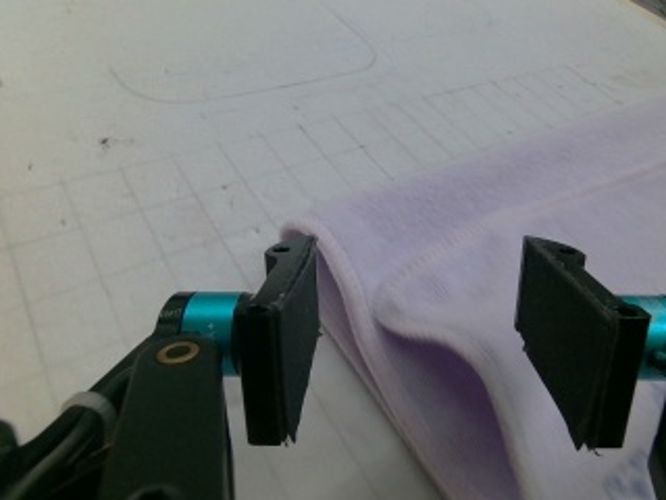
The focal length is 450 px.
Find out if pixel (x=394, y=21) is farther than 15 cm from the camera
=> yes
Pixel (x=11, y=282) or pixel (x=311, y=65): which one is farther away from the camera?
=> pixel (x=311, y=65)
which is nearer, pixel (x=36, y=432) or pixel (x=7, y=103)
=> pixel (x=36, y=432)
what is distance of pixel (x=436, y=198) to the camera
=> about 19.4 cm
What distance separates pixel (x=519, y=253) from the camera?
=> about 17.8 cm
